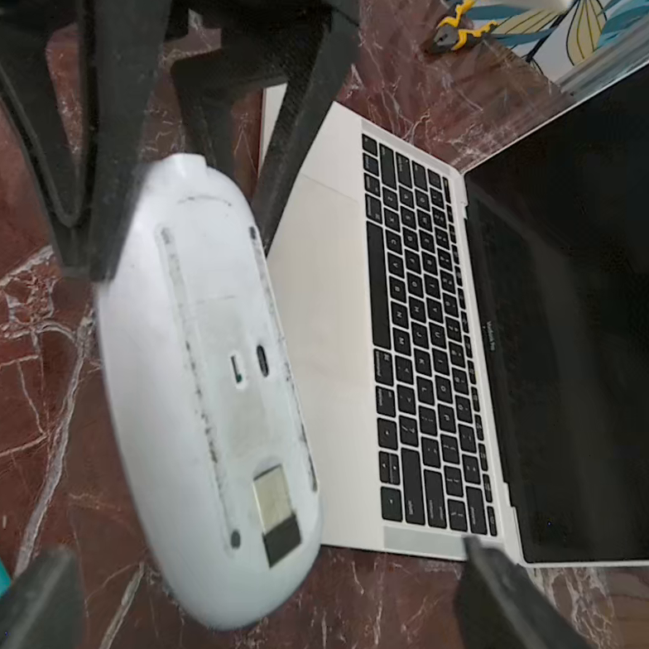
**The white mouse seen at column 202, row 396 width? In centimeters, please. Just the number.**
5

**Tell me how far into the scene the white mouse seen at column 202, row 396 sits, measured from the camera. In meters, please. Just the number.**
0.13

